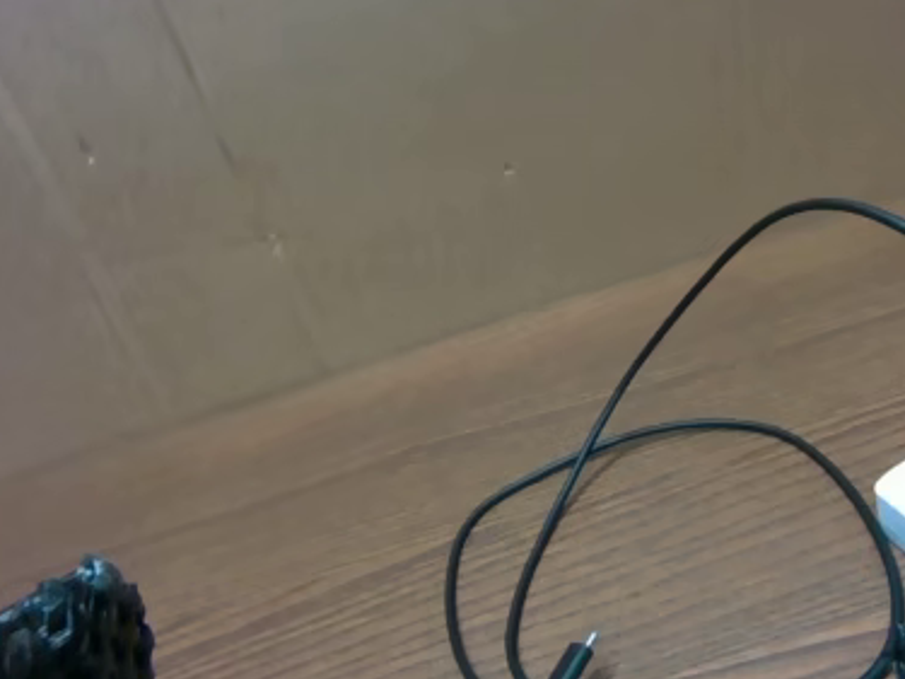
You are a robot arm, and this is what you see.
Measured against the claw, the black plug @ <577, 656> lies right.
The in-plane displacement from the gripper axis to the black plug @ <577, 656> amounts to 0.02 metres right and 0.17 metres down.
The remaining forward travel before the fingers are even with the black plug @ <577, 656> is 0.15 metres.
